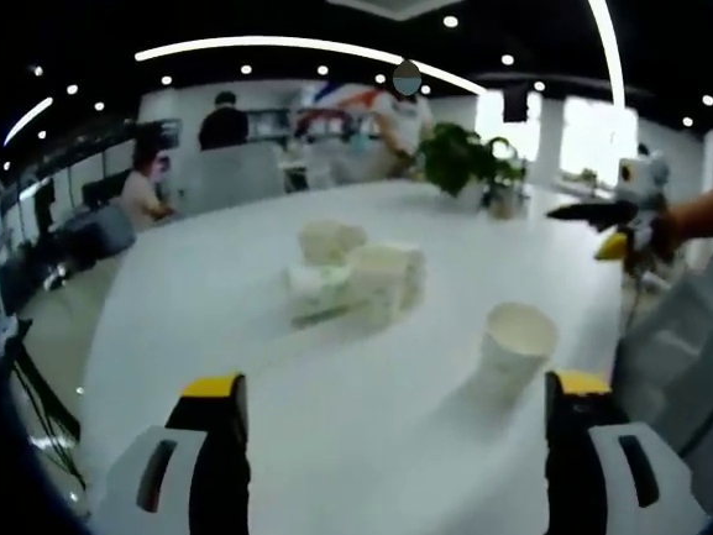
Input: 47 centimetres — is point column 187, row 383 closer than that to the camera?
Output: yes
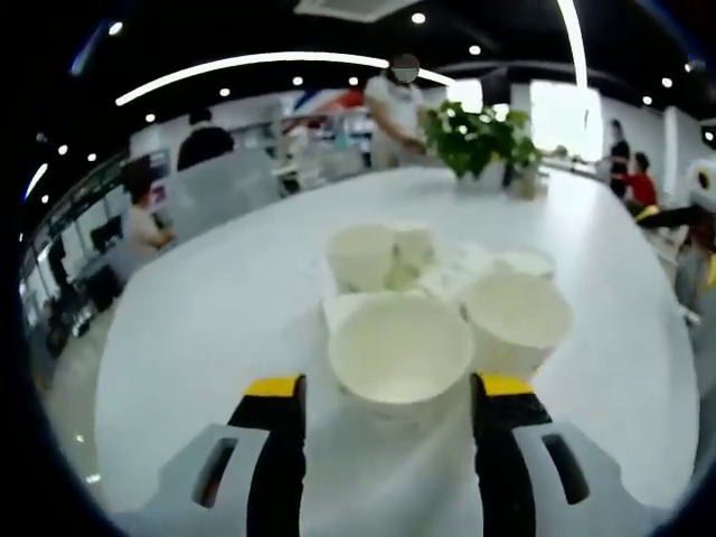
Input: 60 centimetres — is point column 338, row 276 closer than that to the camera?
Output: yes
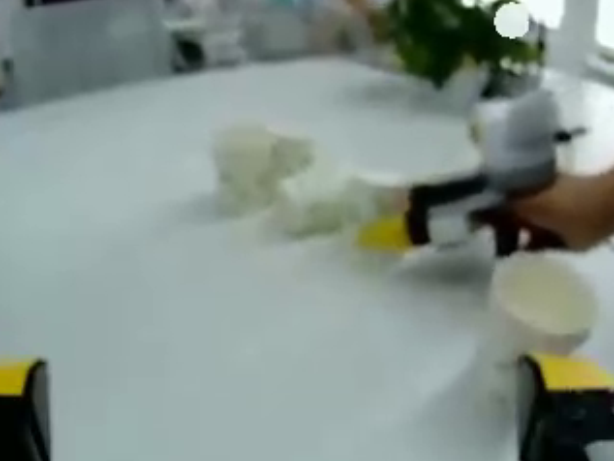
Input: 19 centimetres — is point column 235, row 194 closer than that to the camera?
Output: no
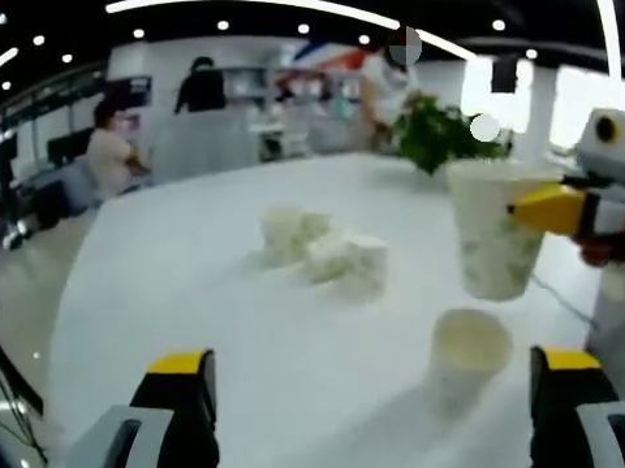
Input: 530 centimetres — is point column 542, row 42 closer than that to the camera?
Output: yes
